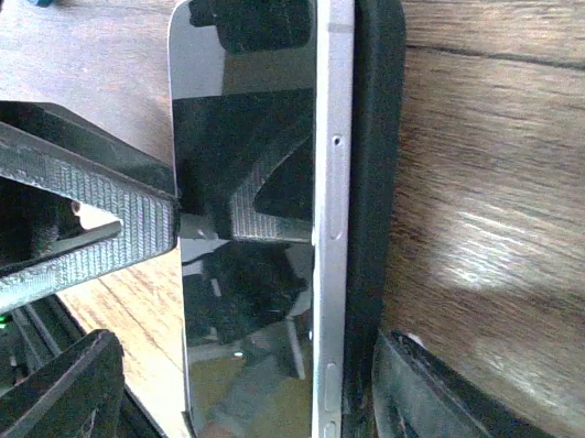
How far laterally do the gripper fingers have to travel to be aligned with the black phone case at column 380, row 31, in cm?

right by 2.3

I want to point straight at the black phone case. In my camera view, up or down?

up

Please estimate how far the black phone case lies ahead of the gripper tips along its pointing axis. I need it in cm. Number only.

0.8

